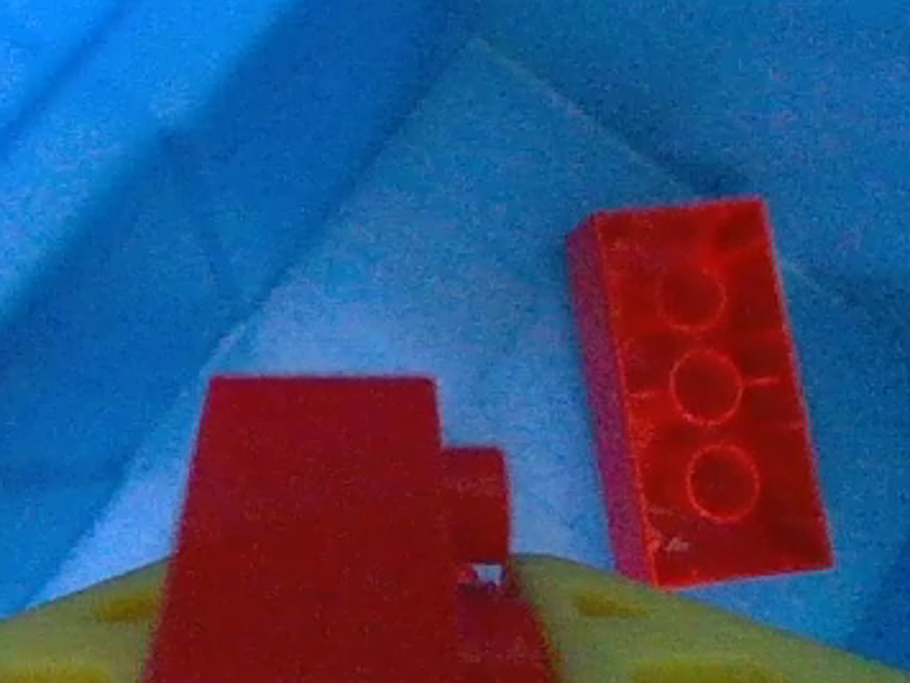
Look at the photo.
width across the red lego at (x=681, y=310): 3.5 cm
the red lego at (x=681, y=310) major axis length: 6.4 cm
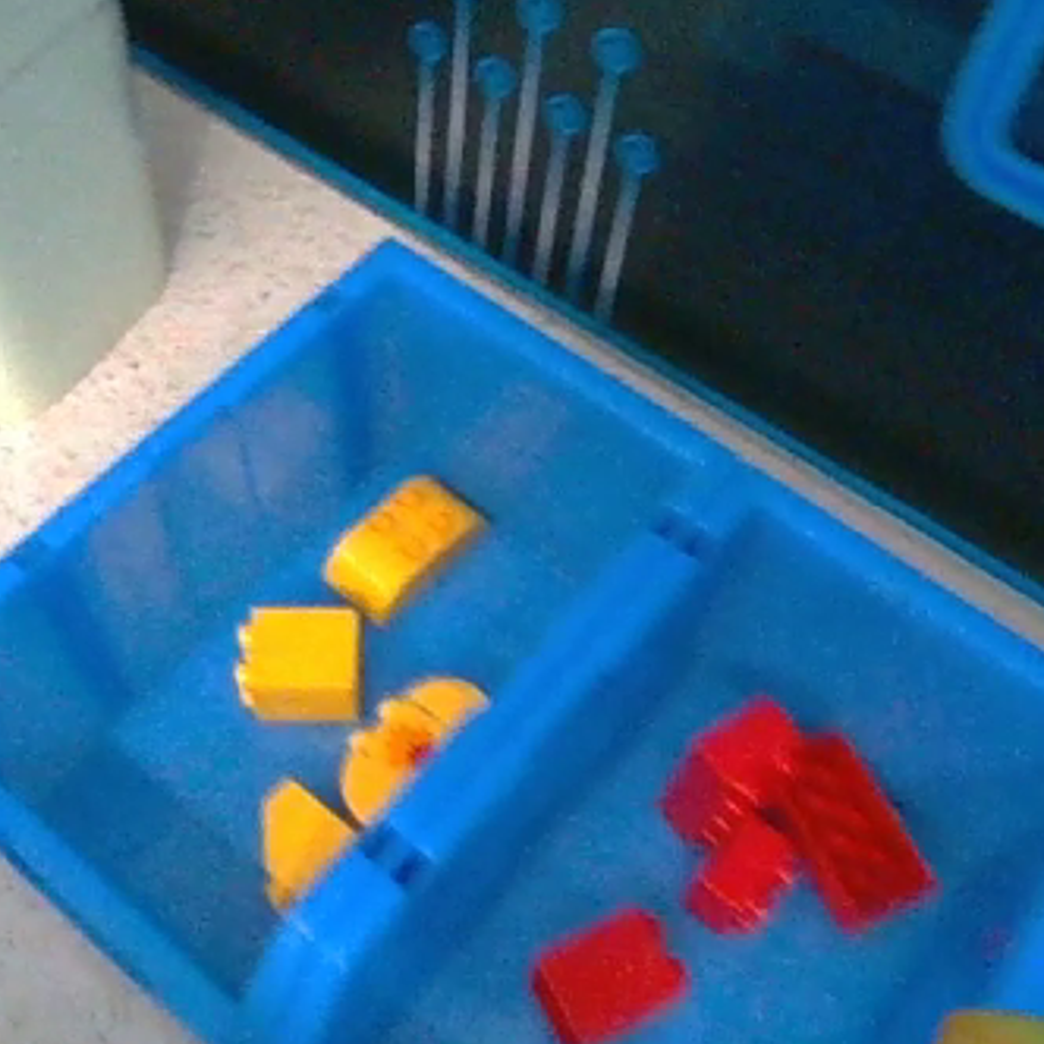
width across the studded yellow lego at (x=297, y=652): 4.4 cm
